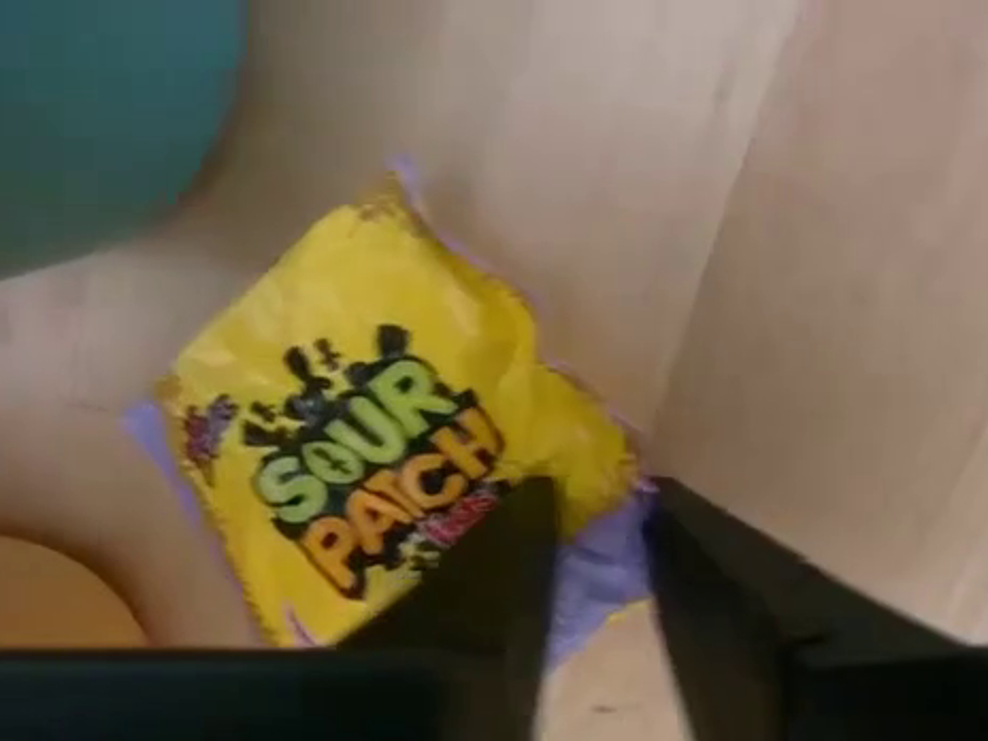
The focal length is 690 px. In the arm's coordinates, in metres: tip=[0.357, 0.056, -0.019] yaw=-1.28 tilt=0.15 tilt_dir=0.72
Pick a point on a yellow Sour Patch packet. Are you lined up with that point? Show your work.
Yellow Sour Patch packet: at (363, 401)
Going straight down, the gripper lands at: (610, 511)
Offset right in the image ≈ -0.032 m
Offset up in the image ≈ 0.022 m
Image right, in the arm's axes = (cos(yaw), sin(yaw)) = (cos(-1.28), sin(-1.28)) = (0.287, -0.958)
Image up, in the arm's axes = (-sin(yaw), cos(yaw)) = (0.958, 0.287)
Move = offset right × image right + offset up × image up = -0.032 × (0.287, -0.958) + 0.022 × (0.958, 0.287) = (0.012, 0.037) m
Target = tip + move = (0.357, 0.056) + (0.012, 0.037) = (0.369, 0.093) m
Distance to move = √(0.012² + 0.037²) = 0.039 m
Lined up (within 0.02 m)? 0.039 ≥ 0.02, so no
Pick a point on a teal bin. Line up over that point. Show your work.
Teal bin: at (45, 103)
Going straight down, the gripper lands at: (610, 511)
Offset right in the image ≈ -0.055 m
Offset up in the image ≈ 0.055 m
Image right, in the arm's axes = (cos(yaw), sin(yaw)) = (cos(-1.28), sin(-1.28)) = (0.287, -0.958)
Image up, in the arm's axes = (-sin(yaw), cos(yaw)) = (0.958, 0.287)
Move = offset right × image right + offset up × image up = -0.055 × (0.287, -0.958) + 0.055 × (0.958, 0.287) = (0.037, 0.068) m
Target = tip + move = (0.357, 0.056) + (0.037, 0.068) = (0.394, 0.124) m
Distance to move = √(0.037² + 0.068²) = 0.077 m
Lined up before moving (within 0.02 m)? 0.077 ≥ 0.02, so no
